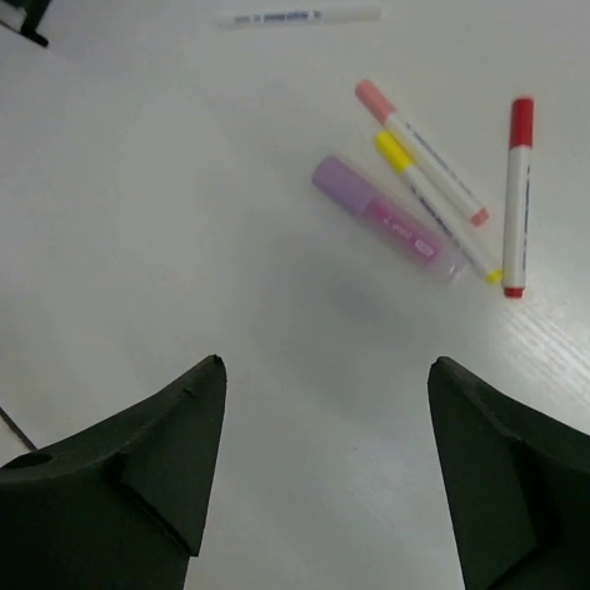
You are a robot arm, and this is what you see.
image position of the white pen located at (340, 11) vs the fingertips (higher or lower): higher
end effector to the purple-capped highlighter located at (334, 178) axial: 19.2 cm
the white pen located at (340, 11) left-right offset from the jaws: right 0.8 cm
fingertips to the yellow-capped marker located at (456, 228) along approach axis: 15.5 cm
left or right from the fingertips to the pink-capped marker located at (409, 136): right
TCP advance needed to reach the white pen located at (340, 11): 28.2 cm
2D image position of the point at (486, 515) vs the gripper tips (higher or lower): lower
